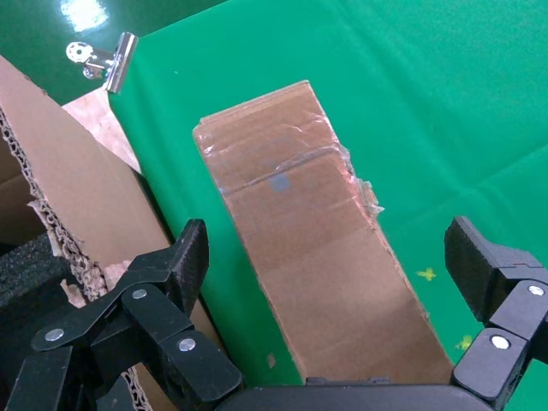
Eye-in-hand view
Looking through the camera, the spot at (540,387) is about 36.2 centimetres away.
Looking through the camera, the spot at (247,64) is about 41.3 centimetres away.
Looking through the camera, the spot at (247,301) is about 37.4 centimetres away.
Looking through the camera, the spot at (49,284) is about 33.1 centimetres away.
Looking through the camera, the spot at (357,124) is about 40.3 centimetres away.
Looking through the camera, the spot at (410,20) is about 42.2 centimetres away.
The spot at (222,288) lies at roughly 37.6 centimetres from the camera.
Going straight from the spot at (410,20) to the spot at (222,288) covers 36.7 centimetres.
